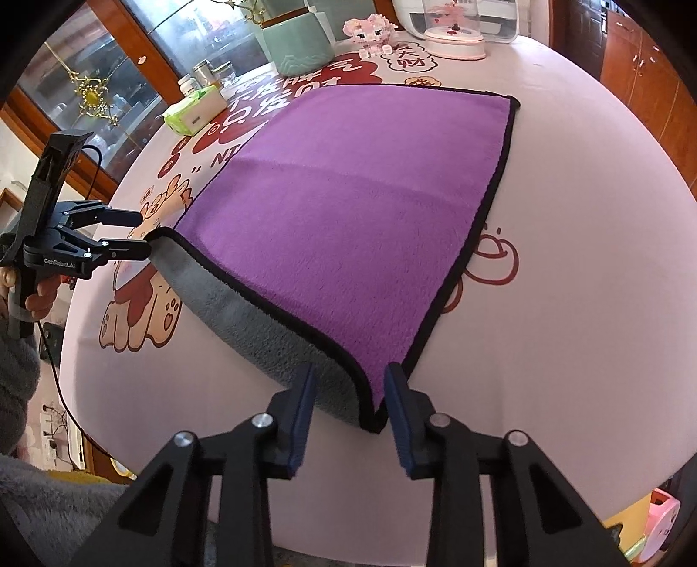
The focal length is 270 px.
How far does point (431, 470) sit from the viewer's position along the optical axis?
61 mm

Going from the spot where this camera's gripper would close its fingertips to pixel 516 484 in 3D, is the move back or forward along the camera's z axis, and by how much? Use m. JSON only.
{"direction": "back", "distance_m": 0.085}

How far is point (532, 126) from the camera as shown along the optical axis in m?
0.18

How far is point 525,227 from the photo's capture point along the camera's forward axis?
15.3cm

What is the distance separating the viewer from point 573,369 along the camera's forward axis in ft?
0.38

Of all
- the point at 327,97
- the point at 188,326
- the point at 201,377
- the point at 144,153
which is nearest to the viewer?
the point at 201,377

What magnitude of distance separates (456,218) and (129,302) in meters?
0.36

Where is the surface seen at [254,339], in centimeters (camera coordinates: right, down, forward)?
(-5.9, 2.5, 15.9)

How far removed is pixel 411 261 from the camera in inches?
6.43

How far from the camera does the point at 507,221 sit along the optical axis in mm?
159

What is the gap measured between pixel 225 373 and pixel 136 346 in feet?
0.48

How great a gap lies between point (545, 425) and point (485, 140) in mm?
226

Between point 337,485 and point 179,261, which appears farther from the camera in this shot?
point 179,261

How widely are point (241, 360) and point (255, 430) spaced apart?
0.385 ft

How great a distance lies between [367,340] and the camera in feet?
0.50

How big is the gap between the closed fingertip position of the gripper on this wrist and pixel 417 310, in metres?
0.05

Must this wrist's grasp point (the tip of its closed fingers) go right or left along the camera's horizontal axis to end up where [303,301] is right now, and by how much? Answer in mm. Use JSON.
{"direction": "left", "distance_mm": 31}

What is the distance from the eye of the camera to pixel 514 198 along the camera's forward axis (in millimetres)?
163

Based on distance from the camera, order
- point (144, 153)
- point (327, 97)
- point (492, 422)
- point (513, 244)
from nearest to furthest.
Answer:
point (492, 422), point (513, 244), point (327, 97), point (144, 153)

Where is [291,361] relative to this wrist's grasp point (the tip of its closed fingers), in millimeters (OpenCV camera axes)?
(-34, -2, 15)

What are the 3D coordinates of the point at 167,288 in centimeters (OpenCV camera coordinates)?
(-18.8, -1.2, 22.9)

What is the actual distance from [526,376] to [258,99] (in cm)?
52.8

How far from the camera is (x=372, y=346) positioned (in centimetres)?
15.1

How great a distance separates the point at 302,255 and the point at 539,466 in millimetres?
180

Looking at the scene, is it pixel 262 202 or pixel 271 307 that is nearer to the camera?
pixel 271 307

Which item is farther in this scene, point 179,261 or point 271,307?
point 179,261

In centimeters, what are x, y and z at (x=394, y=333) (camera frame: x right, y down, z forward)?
(2.6, 1.9, 15.0)
